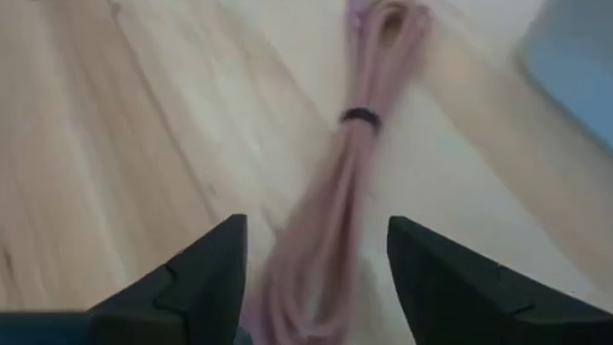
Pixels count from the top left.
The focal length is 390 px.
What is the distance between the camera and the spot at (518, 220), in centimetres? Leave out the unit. 13.1
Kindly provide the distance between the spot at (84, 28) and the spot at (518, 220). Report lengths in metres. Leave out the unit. 0.184
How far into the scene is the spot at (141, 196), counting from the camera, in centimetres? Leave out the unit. 13.1
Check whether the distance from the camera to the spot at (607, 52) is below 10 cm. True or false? false
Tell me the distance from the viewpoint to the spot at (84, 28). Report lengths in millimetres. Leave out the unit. 162
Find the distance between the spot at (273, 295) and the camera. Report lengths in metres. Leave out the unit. 0.117
